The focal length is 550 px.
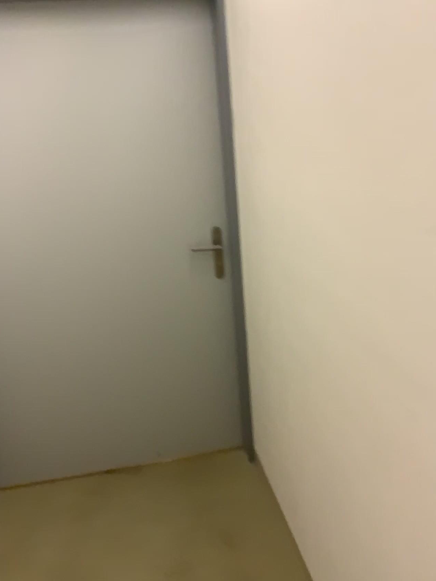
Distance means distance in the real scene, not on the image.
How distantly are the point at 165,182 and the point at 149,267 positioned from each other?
37cm

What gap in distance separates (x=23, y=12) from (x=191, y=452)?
1.97 metres

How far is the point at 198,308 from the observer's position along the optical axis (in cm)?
246

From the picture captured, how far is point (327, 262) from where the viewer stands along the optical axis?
1.32 meters

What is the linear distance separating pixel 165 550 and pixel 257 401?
675 mm

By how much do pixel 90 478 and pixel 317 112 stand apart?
1.97 metres

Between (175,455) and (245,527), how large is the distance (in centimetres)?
58

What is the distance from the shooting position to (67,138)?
2.17 meters

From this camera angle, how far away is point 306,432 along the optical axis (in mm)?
1673

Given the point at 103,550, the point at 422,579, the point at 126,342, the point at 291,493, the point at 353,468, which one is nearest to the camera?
the point at 422,579

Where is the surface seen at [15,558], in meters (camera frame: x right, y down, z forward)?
(-0.76, 1.00, 2.10)

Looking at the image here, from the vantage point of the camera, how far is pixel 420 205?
0.88m

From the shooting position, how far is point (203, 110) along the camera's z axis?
2.25 meters

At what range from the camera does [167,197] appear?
2.31 m

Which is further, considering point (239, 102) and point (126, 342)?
point (126, 342)

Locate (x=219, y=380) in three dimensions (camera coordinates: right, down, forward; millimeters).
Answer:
(7, 418, 2572)

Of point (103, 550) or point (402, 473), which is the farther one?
point (103, 550)

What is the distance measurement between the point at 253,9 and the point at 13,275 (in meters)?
1.37

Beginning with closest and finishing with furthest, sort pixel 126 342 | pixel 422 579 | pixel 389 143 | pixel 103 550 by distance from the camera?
pixel 389 143 < pixel 422 579 < pixel 103 550 < pixel 126 342

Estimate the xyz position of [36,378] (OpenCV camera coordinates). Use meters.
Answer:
(-0.78, 0.38, 2.41)

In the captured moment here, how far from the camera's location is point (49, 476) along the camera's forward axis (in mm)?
2545

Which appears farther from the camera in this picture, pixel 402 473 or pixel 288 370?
pixel 288 370

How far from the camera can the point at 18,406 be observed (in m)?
2.43
